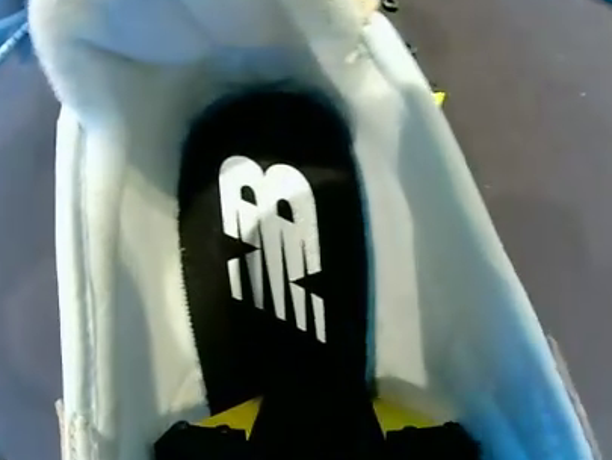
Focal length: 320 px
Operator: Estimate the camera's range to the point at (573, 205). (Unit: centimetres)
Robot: 12.3 centimetres from the camera.
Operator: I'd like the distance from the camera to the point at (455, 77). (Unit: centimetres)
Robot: Maybe 13.5 centimetres.
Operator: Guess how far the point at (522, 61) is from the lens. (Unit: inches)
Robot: Approximately 5.3 inches.
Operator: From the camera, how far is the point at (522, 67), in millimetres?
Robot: 133 millimetres, roughly.
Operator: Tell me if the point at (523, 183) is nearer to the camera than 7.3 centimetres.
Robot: No.
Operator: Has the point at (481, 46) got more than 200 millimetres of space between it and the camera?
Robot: No.
